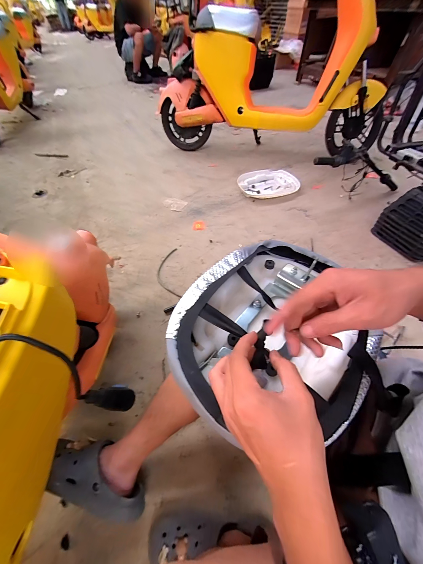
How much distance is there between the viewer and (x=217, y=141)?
176.4cm

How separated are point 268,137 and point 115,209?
53.53 inches

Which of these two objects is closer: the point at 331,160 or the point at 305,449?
the point at 305,449

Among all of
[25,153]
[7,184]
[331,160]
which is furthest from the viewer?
[25,153]

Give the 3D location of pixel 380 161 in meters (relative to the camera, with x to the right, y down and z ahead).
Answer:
(1.198, -0.856, 1.554)

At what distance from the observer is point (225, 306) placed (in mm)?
387

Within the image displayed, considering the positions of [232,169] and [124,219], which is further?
[232,169]

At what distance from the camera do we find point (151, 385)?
2.211ft

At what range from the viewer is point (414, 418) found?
232 millimetres

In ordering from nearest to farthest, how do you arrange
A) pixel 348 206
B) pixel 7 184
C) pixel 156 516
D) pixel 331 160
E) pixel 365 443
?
pixel 365 443, pixel 156 516, pixel 331 160, pixel 348 206, pixel 7 184

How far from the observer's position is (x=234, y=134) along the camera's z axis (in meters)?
1.932

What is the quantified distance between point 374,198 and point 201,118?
1.208 metres

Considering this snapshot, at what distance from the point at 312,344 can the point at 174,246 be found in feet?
2.897

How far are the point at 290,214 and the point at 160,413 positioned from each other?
1.105 m

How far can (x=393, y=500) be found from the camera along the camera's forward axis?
0.819 ft

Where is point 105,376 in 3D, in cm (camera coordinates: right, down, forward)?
(-32.9, 29.3, 68.0)

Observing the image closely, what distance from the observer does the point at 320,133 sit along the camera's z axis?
1.813m

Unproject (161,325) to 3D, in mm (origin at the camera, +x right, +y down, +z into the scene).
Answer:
(-182, 156, 793)

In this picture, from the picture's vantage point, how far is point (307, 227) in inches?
43.70

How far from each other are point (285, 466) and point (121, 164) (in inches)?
71.89

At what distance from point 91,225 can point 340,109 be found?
1674mm

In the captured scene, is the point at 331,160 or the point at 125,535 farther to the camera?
the point at 331,160

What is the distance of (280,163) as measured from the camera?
5.077ft
